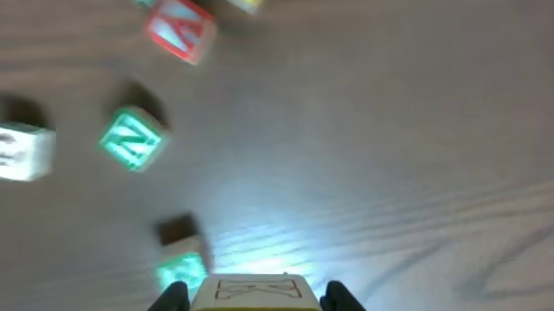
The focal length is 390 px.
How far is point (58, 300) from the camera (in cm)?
28.5
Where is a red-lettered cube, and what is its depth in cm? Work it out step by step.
Location: (181, 25)
Edge pixels: (167, 48), (195, 5)
Size in the image = √((195 − 167)² + (48 − 5)²) = 51 px
Physical size ≈ 2.9 cm
Depth = focal length × physical size ÷ size in the image = 390 × 2.9 ÷ 51 = 22.2 cm
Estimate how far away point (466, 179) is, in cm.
27.9
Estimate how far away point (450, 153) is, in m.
0.275
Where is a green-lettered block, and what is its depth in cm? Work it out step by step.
Location: (134, 140)
Edge pixels: (113, 121), (155, 155)
Size in the image = √((155 − 113)² + (155 − 121)²) = 54 px
Physical size ≈ 3.2 cm
Depth = focal length × physical size ÷ size in the image = 390 × 3.2 ÷ 54 = 23.1 cm
